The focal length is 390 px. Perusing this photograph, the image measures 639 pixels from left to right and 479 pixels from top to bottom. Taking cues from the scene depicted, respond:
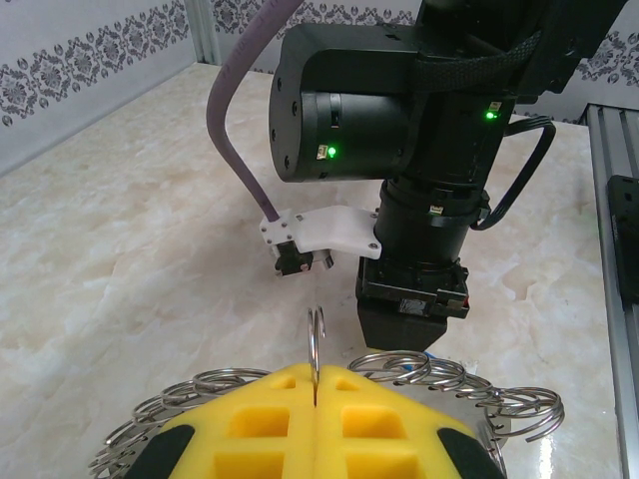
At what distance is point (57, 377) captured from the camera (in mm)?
309

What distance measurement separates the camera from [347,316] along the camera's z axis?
0.345 metres

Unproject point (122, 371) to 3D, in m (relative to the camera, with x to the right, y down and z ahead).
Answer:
(-0.153, 0.103, 0.312)

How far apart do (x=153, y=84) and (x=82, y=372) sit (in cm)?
61.1

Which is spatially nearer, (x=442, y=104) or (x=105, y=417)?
(x=442, y=104)

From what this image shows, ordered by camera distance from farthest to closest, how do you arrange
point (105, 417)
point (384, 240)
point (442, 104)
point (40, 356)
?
1. point (40, 356)
2. point (105, 417)
3. point (384, 240)
4. point (442, 104)

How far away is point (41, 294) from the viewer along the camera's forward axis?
37.0cm

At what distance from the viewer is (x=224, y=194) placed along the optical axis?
47.6cm

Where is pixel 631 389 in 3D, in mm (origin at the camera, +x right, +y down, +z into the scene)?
(239, 110, 292)

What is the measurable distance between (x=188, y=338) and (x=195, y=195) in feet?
0.664

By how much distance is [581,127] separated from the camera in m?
0.569

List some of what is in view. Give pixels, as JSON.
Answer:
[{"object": "grey metal keyring", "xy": [399, 364]}]

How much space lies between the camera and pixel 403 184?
0.688ft

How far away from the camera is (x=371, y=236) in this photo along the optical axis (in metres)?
0.242

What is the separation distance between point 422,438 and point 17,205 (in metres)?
0.560

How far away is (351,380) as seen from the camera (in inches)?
3.23

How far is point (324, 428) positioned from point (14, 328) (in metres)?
0.388

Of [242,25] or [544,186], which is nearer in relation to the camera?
[544,186]
